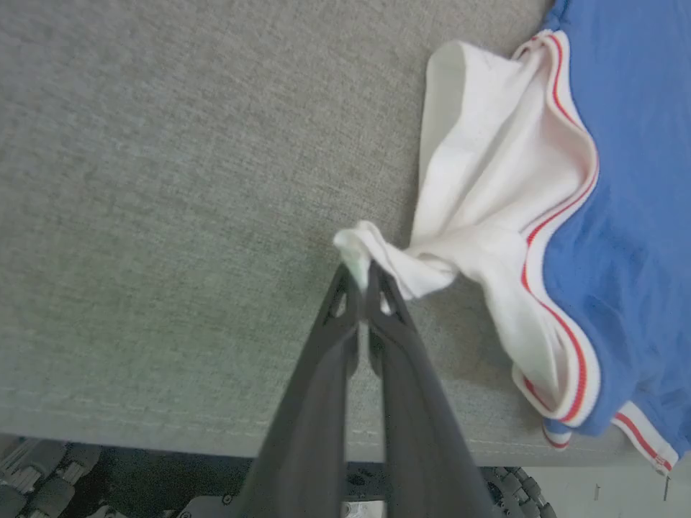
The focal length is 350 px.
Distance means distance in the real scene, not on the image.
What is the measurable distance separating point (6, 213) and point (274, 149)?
0.066 m

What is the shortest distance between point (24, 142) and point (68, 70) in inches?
0.77

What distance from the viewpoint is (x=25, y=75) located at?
0.249 ft

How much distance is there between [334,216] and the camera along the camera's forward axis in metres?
0.116

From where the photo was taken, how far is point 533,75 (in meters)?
0.136

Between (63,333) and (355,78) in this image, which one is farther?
(355,78)

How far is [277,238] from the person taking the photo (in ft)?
0.355

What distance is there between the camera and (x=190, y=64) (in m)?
0.091

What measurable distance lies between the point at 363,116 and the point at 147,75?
0.063 m

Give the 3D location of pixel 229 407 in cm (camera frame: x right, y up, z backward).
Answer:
(-3.7, -4.7, -11.4)

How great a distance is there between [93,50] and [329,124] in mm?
63

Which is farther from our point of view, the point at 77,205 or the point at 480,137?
the point at 480,137

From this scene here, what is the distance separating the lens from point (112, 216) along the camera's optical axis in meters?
0.089

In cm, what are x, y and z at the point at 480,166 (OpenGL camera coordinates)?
(5.1, 3.6, -13.4)

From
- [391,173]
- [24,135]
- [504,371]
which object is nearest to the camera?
[24,135]

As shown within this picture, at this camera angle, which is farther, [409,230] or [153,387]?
[409,230]

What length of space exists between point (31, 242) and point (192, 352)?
0.159 ft

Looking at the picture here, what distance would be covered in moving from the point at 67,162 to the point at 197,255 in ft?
0.122

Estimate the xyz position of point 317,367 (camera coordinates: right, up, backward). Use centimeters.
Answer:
(-0.6, -2.1, -7.0)

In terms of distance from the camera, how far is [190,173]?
9.4 centimetres

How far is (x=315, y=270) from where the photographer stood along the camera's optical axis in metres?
0.116

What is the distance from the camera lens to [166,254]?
0.314 ft

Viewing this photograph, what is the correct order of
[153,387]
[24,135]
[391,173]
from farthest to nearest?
[391,173], [153,387], [24,135]
